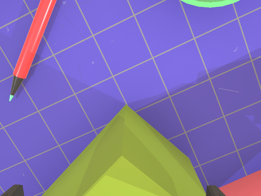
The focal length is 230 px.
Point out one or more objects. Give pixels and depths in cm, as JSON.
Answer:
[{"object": "pen", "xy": [31, 44], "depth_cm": 16.4}]

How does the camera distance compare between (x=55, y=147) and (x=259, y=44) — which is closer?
(x=259, y=44)

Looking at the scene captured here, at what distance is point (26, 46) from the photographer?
16.4 cm

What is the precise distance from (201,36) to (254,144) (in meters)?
0.103

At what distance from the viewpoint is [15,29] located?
0.170 metres

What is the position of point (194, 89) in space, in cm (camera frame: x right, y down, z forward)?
(5.1, -0.7, 18.1)

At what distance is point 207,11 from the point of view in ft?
0.545

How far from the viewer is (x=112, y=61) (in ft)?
0.577

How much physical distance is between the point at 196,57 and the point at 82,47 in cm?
8.8

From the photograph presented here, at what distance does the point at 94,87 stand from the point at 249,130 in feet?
0.437

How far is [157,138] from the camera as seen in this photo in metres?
0.171

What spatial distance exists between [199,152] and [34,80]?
0.489ft

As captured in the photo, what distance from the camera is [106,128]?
0.591 ft

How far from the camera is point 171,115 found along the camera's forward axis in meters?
0.187

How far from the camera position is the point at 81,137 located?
19.2 cm

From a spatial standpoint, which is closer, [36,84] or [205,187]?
[36,84]

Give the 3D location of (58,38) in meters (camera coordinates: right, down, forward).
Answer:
(-0.054, -0.045, 0.172)
